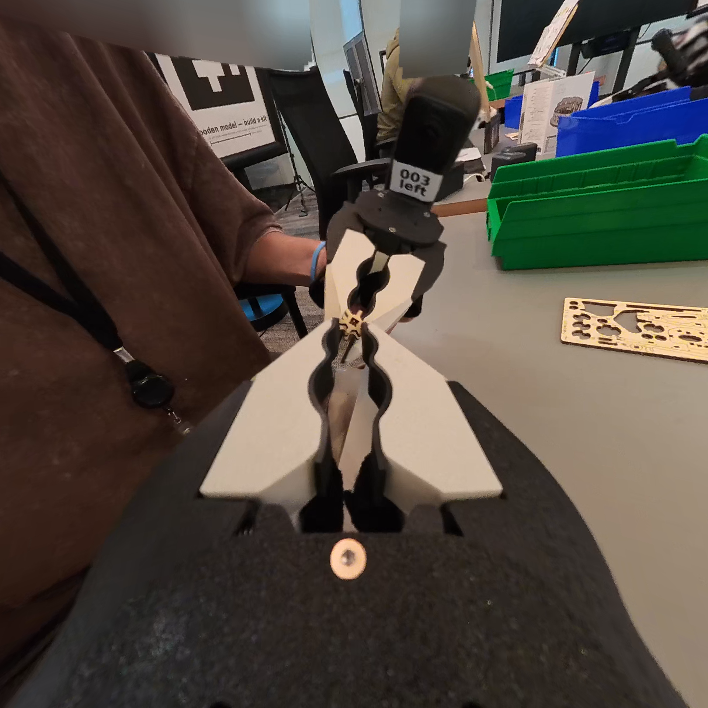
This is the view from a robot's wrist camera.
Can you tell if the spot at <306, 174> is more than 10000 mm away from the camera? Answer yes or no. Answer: no
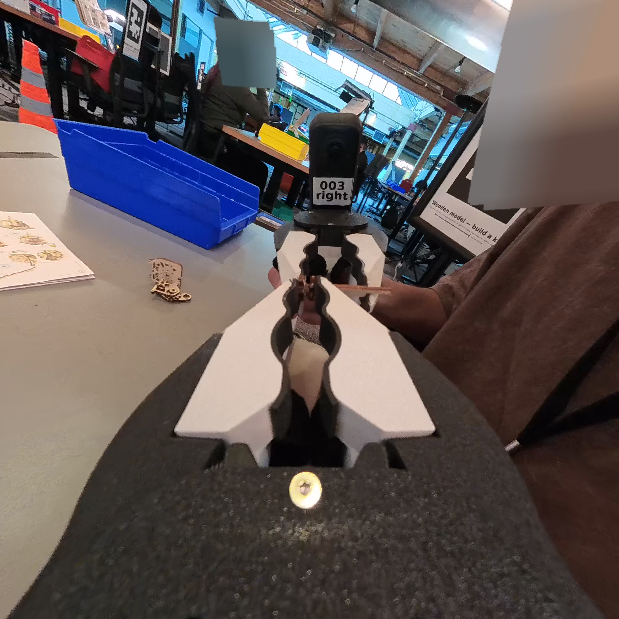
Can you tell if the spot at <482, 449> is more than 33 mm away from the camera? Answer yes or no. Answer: yes
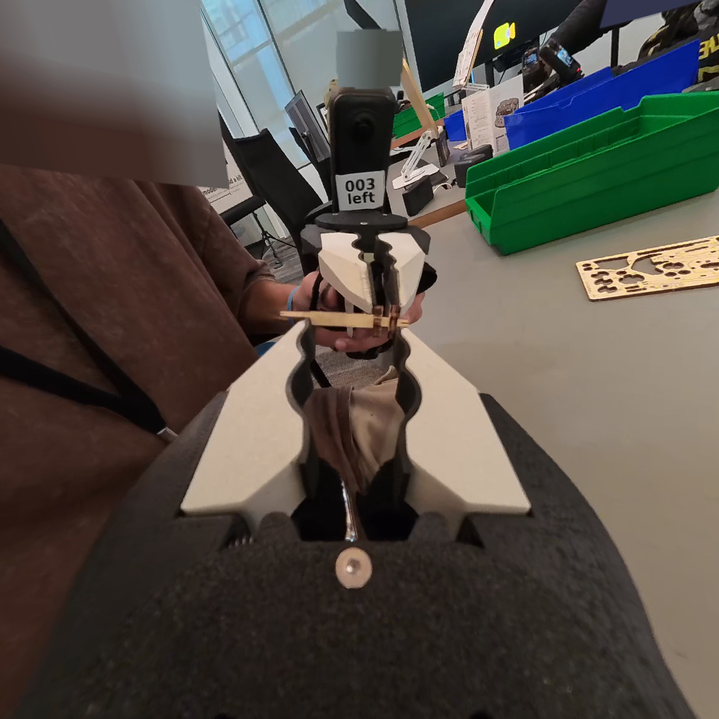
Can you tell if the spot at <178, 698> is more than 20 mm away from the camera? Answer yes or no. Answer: yes
